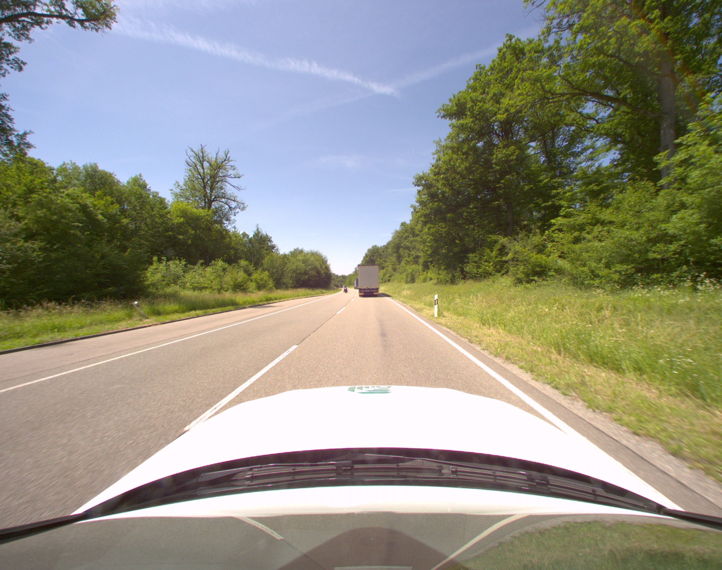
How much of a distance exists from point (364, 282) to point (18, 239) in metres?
25.3

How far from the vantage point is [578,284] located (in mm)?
11941

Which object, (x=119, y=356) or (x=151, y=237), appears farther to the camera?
(x=151, y=237)

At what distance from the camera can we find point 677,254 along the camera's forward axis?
8.55m

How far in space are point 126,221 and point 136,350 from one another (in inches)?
1305

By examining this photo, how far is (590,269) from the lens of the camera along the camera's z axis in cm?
1148

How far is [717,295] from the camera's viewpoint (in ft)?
21.4

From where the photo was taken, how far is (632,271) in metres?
10.0

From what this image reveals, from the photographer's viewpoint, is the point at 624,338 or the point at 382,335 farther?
the point at 382,335

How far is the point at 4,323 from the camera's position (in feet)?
29.8

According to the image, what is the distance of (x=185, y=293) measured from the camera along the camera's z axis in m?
26.1

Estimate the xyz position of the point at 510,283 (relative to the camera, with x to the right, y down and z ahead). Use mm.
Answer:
(9255, -18, 17258)

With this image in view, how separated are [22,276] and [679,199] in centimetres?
2983

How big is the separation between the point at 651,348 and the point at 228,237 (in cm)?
6499

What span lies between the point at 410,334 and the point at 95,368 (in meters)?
7.28

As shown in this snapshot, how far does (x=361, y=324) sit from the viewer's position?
34.1ft

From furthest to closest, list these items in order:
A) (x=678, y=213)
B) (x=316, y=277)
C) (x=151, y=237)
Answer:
(x=316, y=277) → (x=151, y=237) → (x=678, y=213)

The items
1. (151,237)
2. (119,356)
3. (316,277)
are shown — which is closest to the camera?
(119,356)

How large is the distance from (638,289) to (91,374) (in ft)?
47.9

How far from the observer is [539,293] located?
1259cm

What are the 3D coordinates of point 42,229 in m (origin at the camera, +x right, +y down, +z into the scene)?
(-17.35, -2.86, 14.50)

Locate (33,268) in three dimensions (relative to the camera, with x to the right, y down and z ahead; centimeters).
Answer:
(-1617, -73, 1315)

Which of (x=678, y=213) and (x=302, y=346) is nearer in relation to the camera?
(x=302, y=346)
